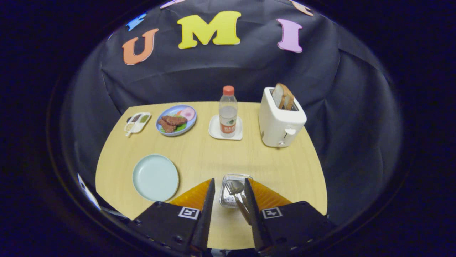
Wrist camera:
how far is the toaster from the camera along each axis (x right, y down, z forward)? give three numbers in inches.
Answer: [5.9, -1.2, 12.3]
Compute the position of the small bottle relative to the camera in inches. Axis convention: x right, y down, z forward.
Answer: [-0.3, -3.7, 12.6]
